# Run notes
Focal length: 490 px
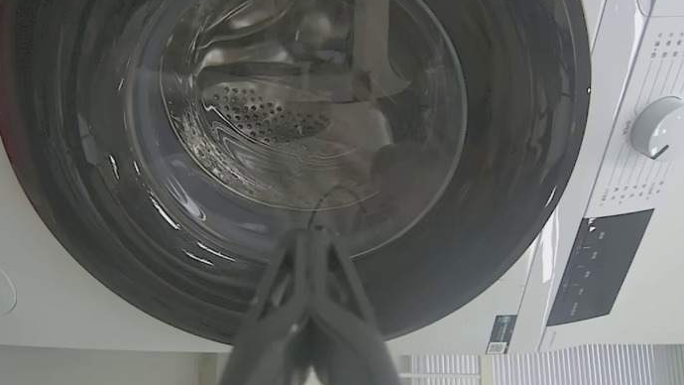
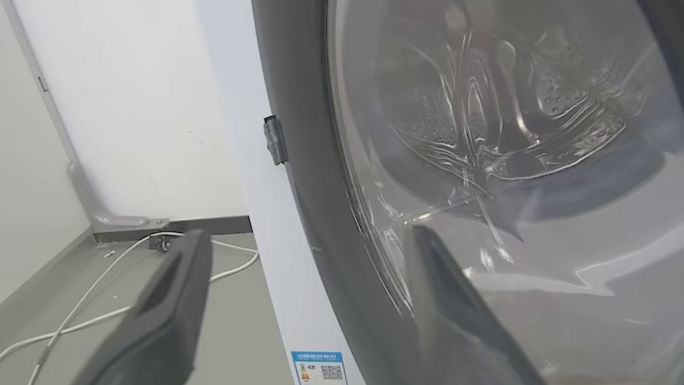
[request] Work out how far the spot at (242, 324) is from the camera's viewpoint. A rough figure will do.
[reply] 37 inches from the camera.
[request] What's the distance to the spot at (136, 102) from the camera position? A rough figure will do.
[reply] I'd estimate 45 inches.
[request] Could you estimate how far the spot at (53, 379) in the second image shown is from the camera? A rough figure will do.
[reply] The depth is 35 inches.
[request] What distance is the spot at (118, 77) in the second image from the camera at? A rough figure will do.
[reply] 45 inches, roughly.
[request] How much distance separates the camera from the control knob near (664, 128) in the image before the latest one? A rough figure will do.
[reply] About 17 inches from the camera.
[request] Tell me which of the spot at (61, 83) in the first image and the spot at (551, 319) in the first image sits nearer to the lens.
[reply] The spot at (61, 83) in the first image sits closer.
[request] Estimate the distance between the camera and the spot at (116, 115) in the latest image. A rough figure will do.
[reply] 46 inches or so.
